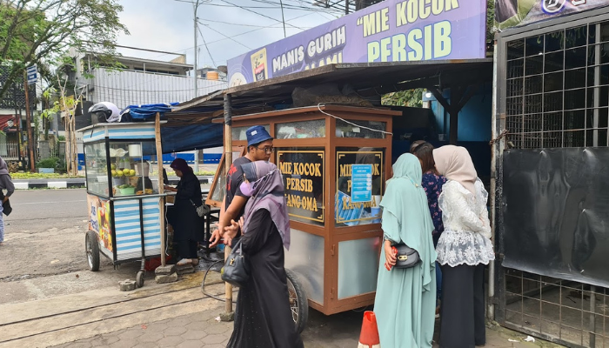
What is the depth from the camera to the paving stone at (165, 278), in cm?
528.9
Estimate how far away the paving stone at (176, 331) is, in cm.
385.4
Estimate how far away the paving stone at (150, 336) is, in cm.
373.0
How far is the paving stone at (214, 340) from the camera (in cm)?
365.8
